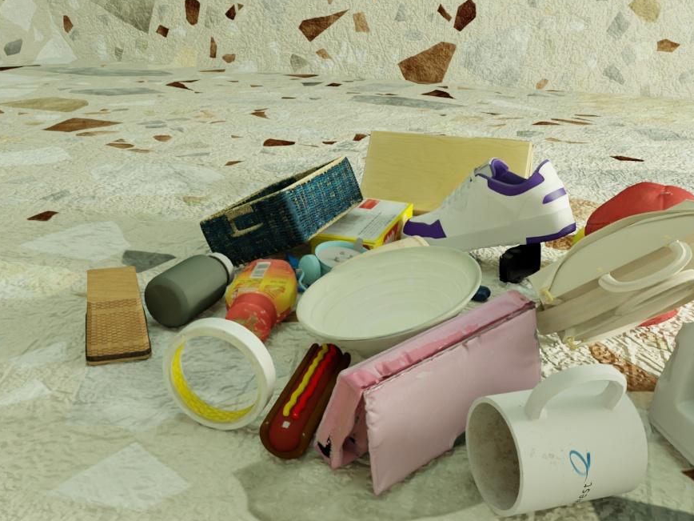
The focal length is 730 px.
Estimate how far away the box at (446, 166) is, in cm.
115.7
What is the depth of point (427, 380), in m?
0.562
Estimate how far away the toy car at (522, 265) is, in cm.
93.3
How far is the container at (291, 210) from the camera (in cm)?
96.8
